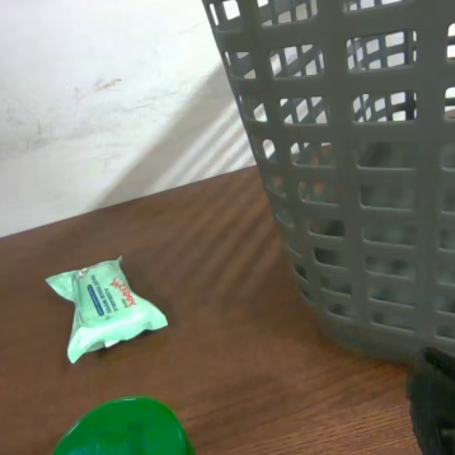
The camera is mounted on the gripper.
is the basket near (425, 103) more right than the gripper fingers
Answer in JSON. Answer: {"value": true}
Work out how far the basket is from the camera's viewpoint. (Unit: centimeters) Answer in JSON. Answer: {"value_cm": 15.8}
Tell me which way, left or right, the TCP should go for the green-lidded jar. Answer in JSON. Answer: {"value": "left"}
How far are the gripper fingertips from the wipes packet in centimeters? Answer in JSON. Answer: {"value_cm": 27.6}
Moving forward 10 cm along where it's aimed, does the hand stay short of the green-lidded jar? Answer in JSON. Answer: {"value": false}
